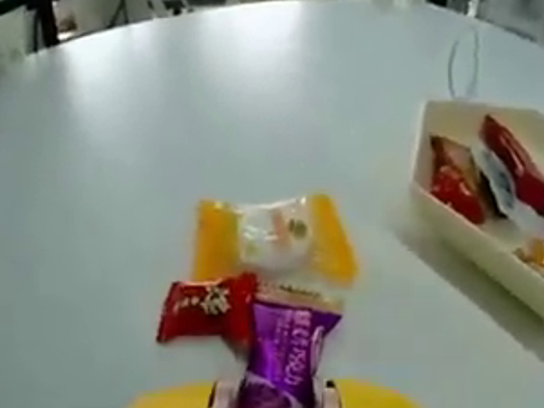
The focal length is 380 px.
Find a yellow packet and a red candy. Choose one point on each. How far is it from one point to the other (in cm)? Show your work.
Yellow packet: pixel (288, 237), depth ~ 17.5 cm
Red candy: pixel (199, 307), depth ~ 14.8 cm
Difference in the image plane ~ 4.5 cm
Depth difference = 17.5 - 14.8 = 2.7 cm
Total distance = sqrt(difference in the image plane**2 + depth difference**2) = sqrt(4.5**2 + 2.7**2) = 5.2 cm
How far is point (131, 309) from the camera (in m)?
0.159
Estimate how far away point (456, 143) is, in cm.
24.4
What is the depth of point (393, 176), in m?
0.243
